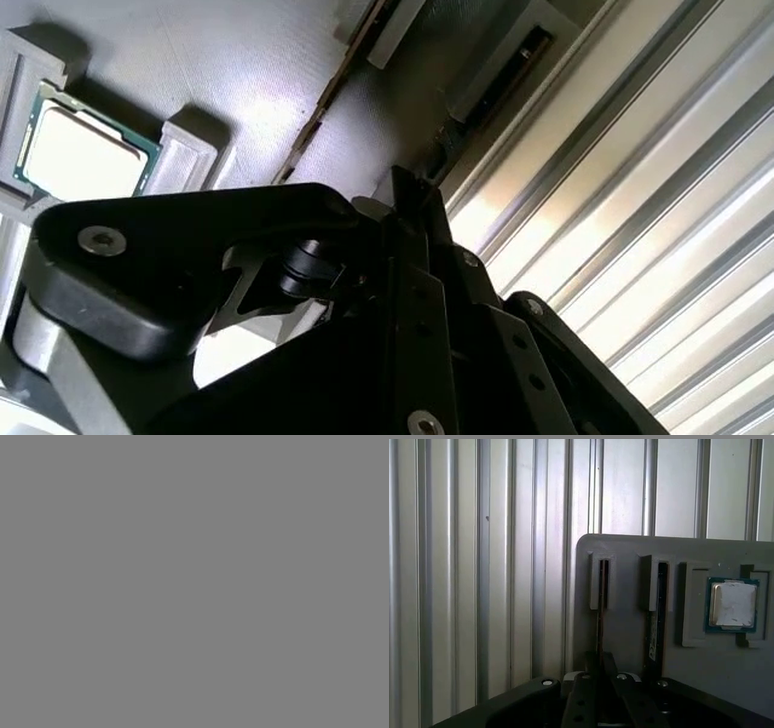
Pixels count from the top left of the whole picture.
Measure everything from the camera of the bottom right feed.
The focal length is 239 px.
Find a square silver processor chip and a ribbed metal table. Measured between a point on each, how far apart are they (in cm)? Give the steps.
Square silver processor chip: at (732, 604), depth ≈ 15.7 cm
Ribbed metal table: at (480, 559), depth ≈ 16.7 cm
Gap across the image ≈ 17.4 cm
Depth gap = 16.7 − 15.7 = 1.0 cm
Total distance = √(gap across the image² + depth gap²) = √(17.4² + 1.0²) = 17.4 cm
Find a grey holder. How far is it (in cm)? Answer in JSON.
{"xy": [629, 550], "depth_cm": 16.2}
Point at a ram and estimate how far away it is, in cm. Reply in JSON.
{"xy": [601, 596], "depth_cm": 15.6}
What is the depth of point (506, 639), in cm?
16.9
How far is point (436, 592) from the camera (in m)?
0.166
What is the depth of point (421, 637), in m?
0.167
